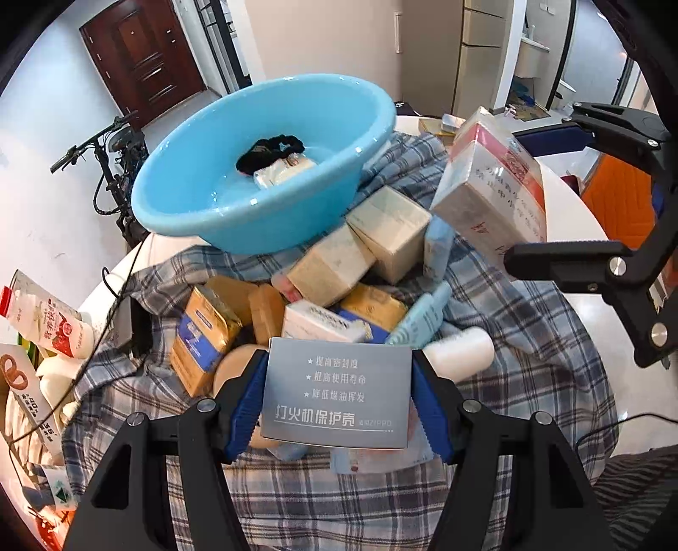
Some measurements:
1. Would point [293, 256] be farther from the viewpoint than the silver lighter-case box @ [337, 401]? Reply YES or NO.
YES
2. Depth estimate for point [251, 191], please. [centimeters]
It's about 33.0 centimeters away.
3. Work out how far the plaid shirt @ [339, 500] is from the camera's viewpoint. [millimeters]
It's about 174 millimeters away.
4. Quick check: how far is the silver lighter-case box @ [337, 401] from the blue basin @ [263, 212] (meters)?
I'd say 0.123 meters.
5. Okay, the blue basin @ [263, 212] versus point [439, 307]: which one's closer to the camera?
The blue basin @ [263, 212] is nearer.
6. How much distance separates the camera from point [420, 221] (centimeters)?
20.7 centimeters.
